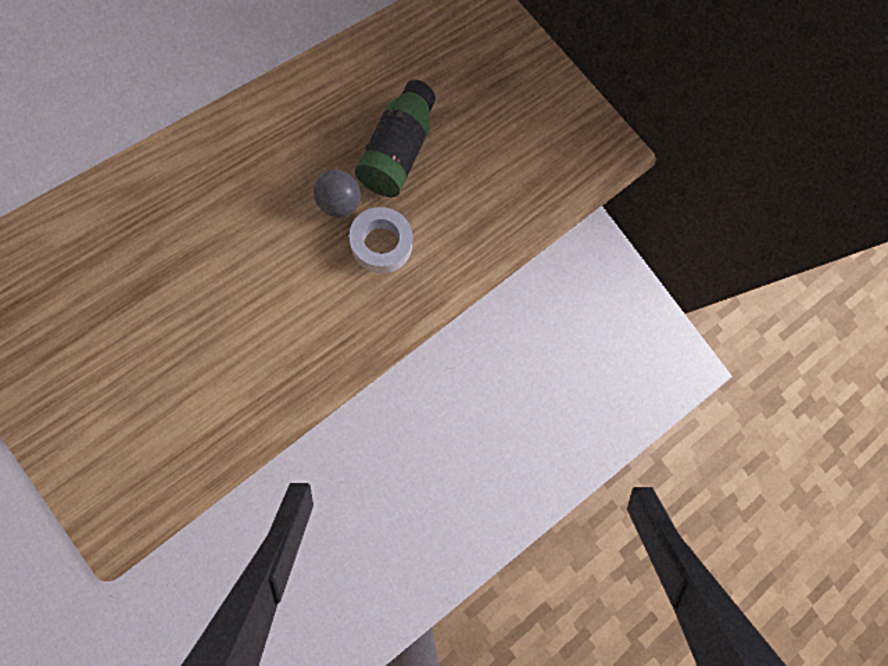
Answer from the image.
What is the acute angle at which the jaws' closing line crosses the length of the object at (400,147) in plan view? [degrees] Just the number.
69
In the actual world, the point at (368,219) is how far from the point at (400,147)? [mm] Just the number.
67
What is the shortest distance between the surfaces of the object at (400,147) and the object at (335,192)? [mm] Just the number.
6
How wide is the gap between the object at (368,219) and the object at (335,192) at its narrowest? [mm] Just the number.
7
